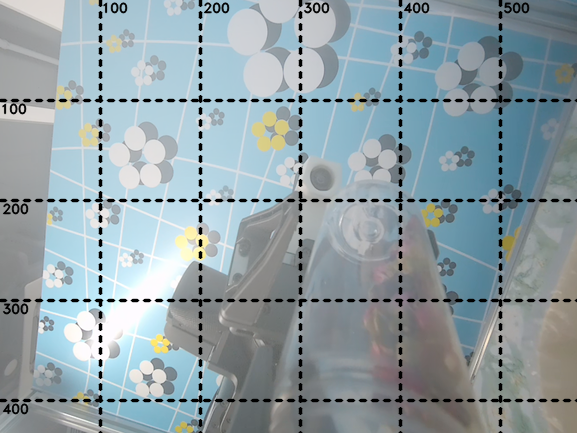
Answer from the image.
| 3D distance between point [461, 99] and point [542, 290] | 12.5 inches. |
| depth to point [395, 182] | 23.1 inches. |
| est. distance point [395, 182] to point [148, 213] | 20.9 inches. |
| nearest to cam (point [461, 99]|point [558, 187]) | Point [558, 187]. |
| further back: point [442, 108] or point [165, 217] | Point [165, 217]. |
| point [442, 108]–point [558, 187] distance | 8.2 inches. |
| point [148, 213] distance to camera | 25.2 inches. |
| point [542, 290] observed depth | 18.1 inches. |
